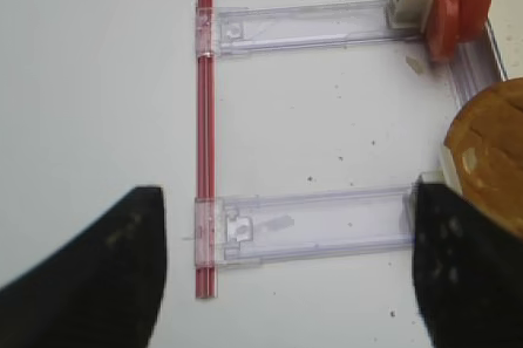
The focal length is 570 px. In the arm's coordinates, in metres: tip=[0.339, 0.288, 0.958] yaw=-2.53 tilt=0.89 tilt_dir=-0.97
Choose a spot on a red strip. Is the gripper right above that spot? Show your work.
Red strip: pixel (205, 63)
Spot straight below the gripper: (282, 340)
Error right in the image ≈ -0.050 m
Error up in the image ≈ 0.168 m
Image right, in the arm's axes = (cos(yaw), sin(yaw)) = (cos(-2.53), sin(-2.53)) = (-0.819, -0.574)
Image up, in the arm's axes = (-sin(yaw), cos(yaw)) = (0.574, -0.819)
Move = error right * image right + error up * image up = -0.050 * (-0.819, -0.574) + 0.168 * (0.574, -0.819) = (0.137, -0.109) m
Target = tip + move = (0.339, 0.288) + (0.137, -0.109) = (0.476, 0.179) m
Length of the move = sqrt(0.137^2 + (-0.109)^2) = 0.175 m
Lined up (within 0.02 m)? 0.175 >= 0.02, so no
